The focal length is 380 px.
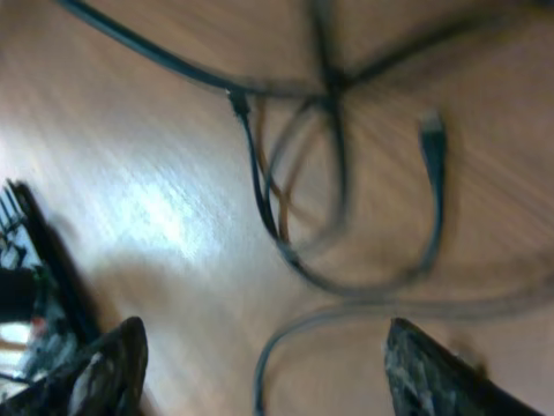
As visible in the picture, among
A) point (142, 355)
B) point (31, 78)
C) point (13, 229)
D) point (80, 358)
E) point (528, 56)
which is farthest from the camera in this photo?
point (31, 78)

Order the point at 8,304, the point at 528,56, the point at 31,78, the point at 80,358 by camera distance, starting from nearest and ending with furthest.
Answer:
the point at 80,358 < the point at 528,56 < the point at 8,304 < the point at 31,78

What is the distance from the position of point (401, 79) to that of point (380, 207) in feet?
0.294

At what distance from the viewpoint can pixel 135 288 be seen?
38.1 cm

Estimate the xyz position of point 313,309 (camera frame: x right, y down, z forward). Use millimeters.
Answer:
(26, 73, 272)

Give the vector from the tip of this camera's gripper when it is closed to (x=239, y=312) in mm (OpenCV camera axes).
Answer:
(-28, 51, 212)

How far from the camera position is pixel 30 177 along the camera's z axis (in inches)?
21.14

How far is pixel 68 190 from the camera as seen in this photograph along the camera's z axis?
47.5cm

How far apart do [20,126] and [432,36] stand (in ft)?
1.991

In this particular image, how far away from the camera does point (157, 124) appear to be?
39.4cm

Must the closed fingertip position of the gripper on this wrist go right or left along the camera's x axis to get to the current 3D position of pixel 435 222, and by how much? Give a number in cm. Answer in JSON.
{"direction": "right", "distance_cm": 10.2}

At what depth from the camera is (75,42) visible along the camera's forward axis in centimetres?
51.5

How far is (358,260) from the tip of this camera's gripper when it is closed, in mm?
175

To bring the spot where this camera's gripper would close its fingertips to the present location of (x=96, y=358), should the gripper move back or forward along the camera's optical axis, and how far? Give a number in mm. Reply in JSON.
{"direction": "back", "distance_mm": 26}

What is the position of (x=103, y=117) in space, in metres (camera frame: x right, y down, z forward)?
(-0.213, -0.111, 0.452)

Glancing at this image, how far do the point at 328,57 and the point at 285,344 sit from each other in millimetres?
223

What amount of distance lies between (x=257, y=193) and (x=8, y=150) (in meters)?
0.510

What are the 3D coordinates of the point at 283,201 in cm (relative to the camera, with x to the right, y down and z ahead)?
(0.5, -0.5, 29.7)

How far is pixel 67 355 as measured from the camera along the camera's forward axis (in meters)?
0.384

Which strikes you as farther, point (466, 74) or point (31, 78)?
point (31, 78)

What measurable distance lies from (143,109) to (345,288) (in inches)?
11.67

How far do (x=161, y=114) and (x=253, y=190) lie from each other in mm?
154

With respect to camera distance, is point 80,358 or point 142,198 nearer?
point 80,358

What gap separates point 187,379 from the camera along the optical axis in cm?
32.8

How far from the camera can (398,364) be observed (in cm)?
8.6

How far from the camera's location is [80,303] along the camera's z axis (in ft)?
1.398

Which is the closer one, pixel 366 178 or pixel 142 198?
pixel 366 178
